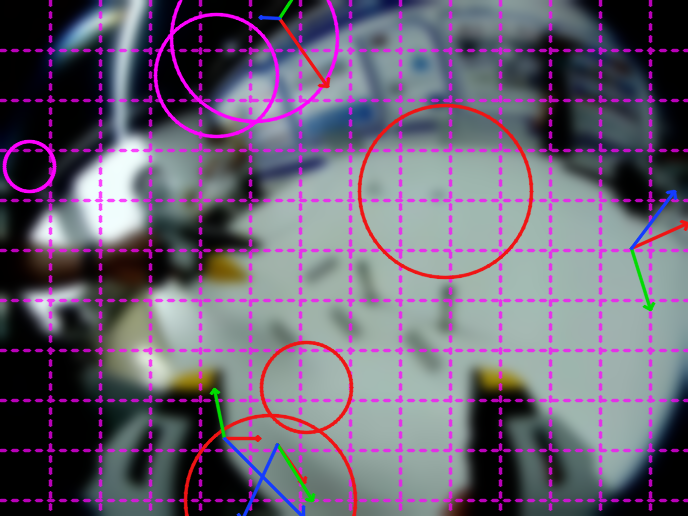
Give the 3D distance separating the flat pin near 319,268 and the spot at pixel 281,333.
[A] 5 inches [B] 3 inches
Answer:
A
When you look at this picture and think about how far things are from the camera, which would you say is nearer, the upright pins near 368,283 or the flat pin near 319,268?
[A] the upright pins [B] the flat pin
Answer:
A
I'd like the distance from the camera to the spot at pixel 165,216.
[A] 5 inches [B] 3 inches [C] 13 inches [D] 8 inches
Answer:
D
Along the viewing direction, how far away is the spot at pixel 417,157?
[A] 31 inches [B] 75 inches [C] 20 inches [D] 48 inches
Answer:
A
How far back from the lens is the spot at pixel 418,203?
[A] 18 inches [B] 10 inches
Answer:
A
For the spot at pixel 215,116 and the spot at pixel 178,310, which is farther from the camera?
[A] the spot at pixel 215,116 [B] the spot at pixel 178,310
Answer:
A
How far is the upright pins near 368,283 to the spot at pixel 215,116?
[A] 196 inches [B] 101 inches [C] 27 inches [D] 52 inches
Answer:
A
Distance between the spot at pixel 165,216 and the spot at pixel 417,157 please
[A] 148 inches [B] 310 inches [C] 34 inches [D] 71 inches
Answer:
C
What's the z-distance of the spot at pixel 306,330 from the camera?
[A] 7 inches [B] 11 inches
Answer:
B
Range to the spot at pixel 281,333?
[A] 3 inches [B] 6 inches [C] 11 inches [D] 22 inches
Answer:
C
